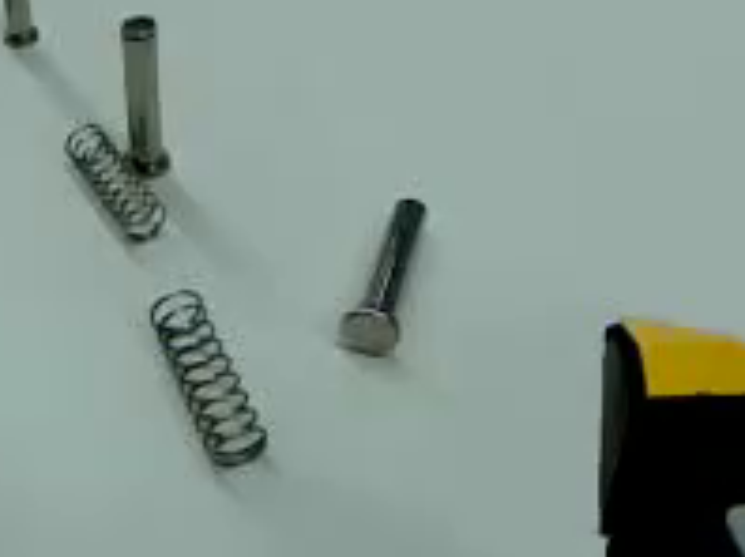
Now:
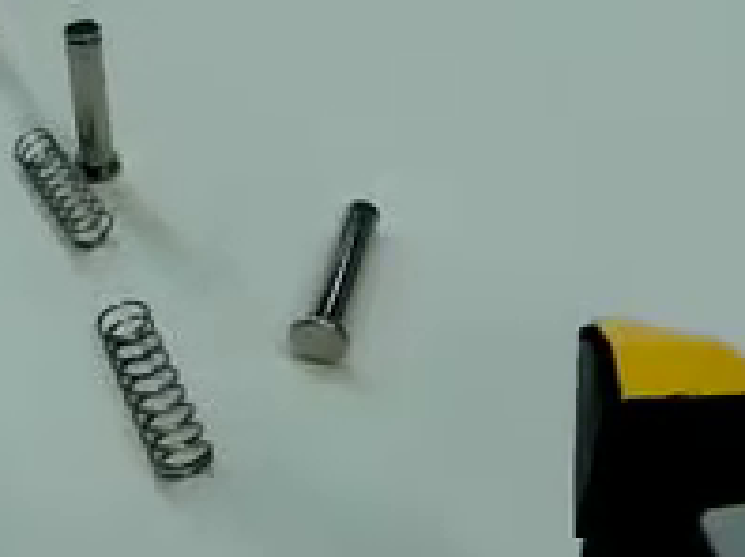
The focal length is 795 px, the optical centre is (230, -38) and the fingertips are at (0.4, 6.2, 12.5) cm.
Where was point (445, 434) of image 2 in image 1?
[489, 425]
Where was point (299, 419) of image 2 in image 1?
[347, 410]
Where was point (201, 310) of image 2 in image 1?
[253, 301]
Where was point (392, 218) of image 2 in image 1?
[437, 215]
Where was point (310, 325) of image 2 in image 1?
[362, 316]
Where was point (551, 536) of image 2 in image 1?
[573, 532]
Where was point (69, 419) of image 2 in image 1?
[120, 409]
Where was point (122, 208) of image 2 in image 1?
[174, 203]
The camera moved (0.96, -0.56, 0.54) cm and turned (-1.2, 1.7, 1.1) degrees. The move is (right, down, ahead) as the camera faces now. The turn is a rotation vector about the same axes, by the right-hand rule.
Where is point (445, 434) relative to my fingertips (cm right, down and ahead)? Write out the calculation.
Match in image 1: (489, 425)
Lens distortion: noticeable, but triangulation still works here
Without the rotation = (489, 425) rotated by (1.2, -1.7, -1.1) degrees = (469, 394)
Disparity in y = 394 - 434 = -40 px
Pixels from centre = 394 - (-38) = 432 px
Depth = (focal length * move down - pixels from centre * move ahead) / disparity = (795 * (-0.56) - 432 * 0.54) / (-40) = (-445.2 - 233.28) / (-40) = -678.48 / (-40) = 17.0 cm
Right of the camera ≈ 5.4 cm
Down from the camera ≈ 12.0 cm
From the fingertips = (right, down, depth) - fingertips = (5.4, 12.0, 17.0) - (0.4, 6.2, 12.5) = (5.0, 5.8, 4.5) cm
If I closed now, would that point be between the fingertips? no
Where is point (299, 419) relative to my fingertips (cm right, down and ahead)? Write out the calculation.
Match in image 1: (347, 410)
Lens distortion: too large to triangulate
Depth ≈ 17.9 cm
Right of the camera ≈ 1.8 cm
Down from the camera ≈ 11.7 cm
From the fingertips = (right, down, depth) - fingertips = (1.8, 11.7, 17.9) - (0.4, 6.2, 12.5) = (1.4, 5.5, 5.4) cm
If I closed now, would that point be between the fingertips? no
